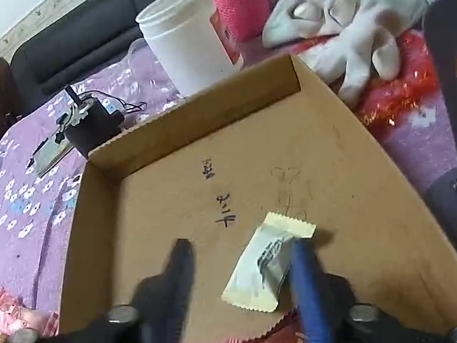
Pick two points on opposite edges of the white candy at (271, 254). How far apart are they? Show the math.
Real span ≈ 5.6 cm
Edge pixels: (244, 309), (290, 217)
Span in pixels = √((290 - 244)² + (309 - 217)²) = 103 px
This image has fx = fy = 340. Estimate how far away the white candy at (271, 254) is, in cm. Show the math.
Depth = focal length · real span / span in pixels = 340 · 5.6 / 103 = 18.5 cm
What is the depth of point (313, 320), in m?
0.080
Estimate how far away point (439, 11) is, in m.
0.094
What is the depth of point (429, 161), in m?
0.194
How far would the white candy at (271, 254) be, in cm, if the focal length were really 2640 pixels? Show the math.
Depth = focal length · real span / span in pixels = 2640 · 5.6 / 103 = 143.5 cm
